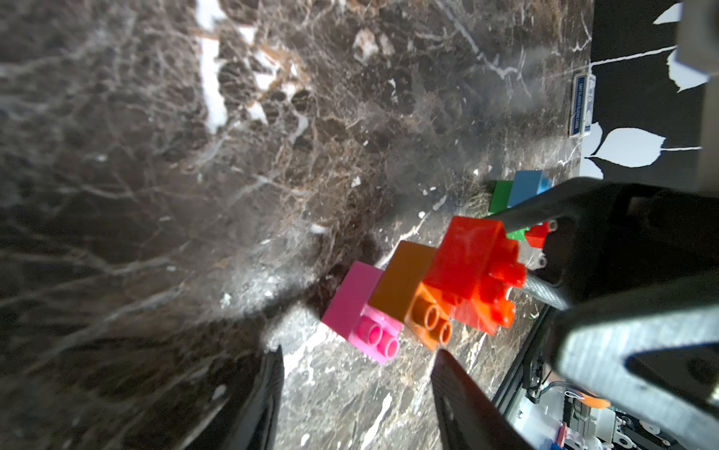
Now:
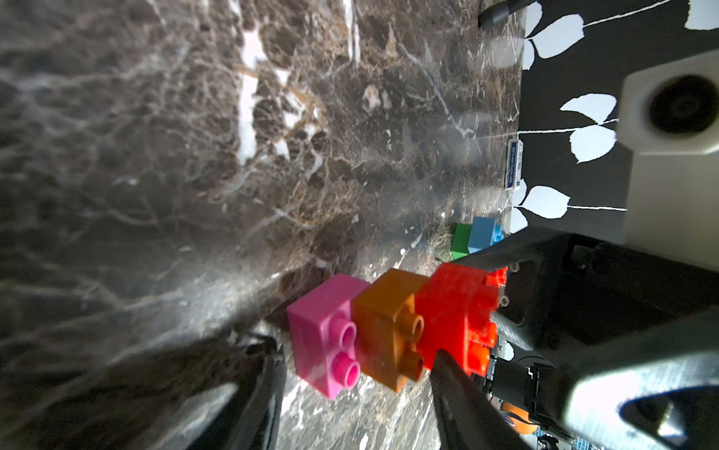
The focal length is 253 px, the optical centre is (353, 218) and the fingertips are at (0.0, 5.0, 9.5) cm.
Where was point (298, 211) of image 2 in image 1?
[284, 177]
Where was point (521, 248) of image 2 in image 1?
[554, 203]
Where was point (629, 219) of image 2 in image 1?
[705, 161]
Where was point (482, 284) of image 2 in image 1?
[497, 242]
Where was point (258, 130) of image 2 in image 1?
[227, 96]
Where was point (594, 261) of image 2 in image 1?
[652, 213]
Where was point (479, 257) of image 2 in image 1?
[502, 216]
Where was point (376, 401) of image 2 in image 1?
[398, 365]
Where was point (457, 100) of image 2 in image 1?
[491, 33]
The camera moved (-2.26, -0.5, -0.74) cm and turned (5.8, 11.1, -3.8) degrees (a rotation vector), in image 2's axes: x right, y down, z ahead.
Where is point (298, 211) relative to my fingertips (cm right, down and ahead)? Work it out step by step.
In image 1: (284, 177)
Lens distortion: small
Without the rotation = (284, 177) rotated by (-5.8, -11.1, 3.8) degrees = (231, 194)
Parallax in x = 231 − 298 = -67 px
Pixels from centre = 231 − 353 = -122 px
Depth = (focal length × move right − pixels from centre × move ahead) ÷ parallax = (253 × (-2.26) − (-122) × (-0.74)) ÷ (-67) = (-571.78 − 90.28) ÷ (-67) = -662.06 ÷ (-67) = 9.9 cm
Right of the camera = (x − centre x) × depth ÷ focal length = (298 − 353) × 9.9 ÷ 253 = -2.2 cm
Down from the camera = (y − centre y) × depth ÷ focal length = (211 − 218) × 9.9 ÷ 253 = -0.3 cm
From the fingertips = (right, down, depth) − fingertips = (-2.2, -0.3, 9.9) − (0.0, 5.0, 9.5) = (-2.2, -5.3, 0.4) cm
If I closed now, would that point be between the fingertips? no
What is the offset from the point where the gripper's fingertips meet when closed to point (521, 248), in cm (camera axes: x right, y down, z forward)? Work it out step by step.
In image 1: (554, 203)
Lens distortion: small
Without the rotation = (554, 203) rotated by (-5.8, -11.1, 3.8) degrees = (484, 239)
Parallax in x = 484 − 521 = -37 px
Pixels from centre = 484 − 353 = 131 px
Depth = (focal length × move right − pixels from centre × move ahead) ÷ parallax = (253 × (-2.26) − 131 × (-0.74)) ÷ (-37) = (-571.78 − (-96.94)) ÷ (-37) = -474.84 ÷ (-37) = 12.8 cm
Right of the camera ≈ 8.6 cm
Down from the camera ≈ 1.4 cm
From the fingertips = (right, down, depth) − fingertips = (8.6, 1.4, 12.8) − (0.0, 5.0, 9.5) = (8.6, -3.6, 3.3) cm
If I closed now, would that point be between the fingertips? no
